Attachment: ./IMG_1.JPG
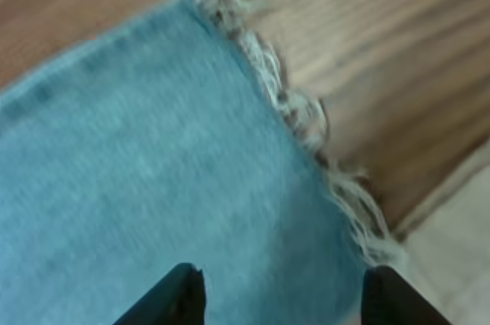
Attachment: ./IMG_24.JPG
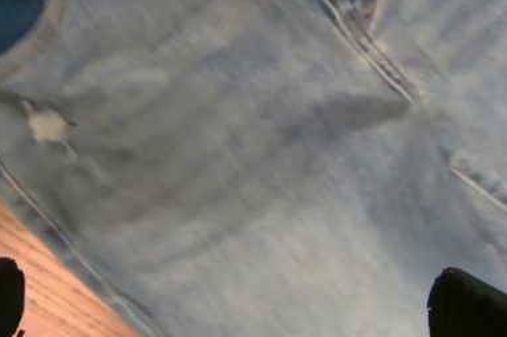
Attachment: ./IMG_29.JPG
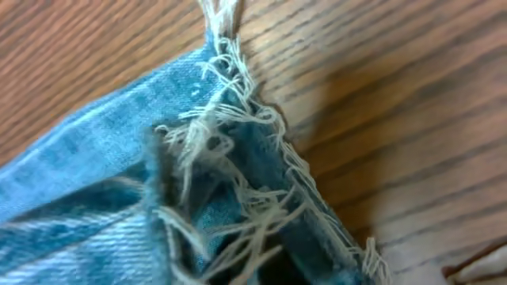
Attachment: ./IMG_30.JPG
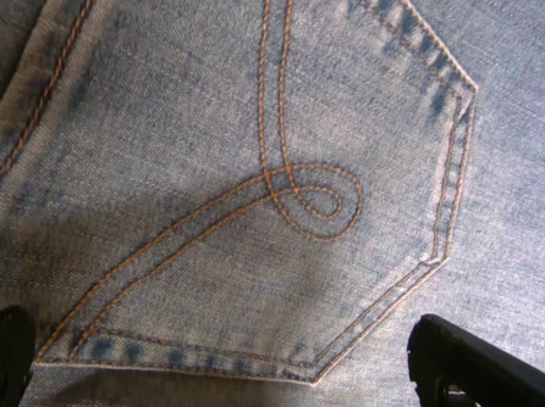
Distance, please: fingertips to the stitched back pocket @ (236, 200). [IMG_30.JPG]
3.7 centimetres.
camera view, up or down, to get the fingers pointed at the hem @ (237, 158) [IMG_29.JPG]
Up.
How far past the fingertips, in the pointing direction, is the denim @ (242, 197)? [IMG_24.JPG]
14.3 centimetres.
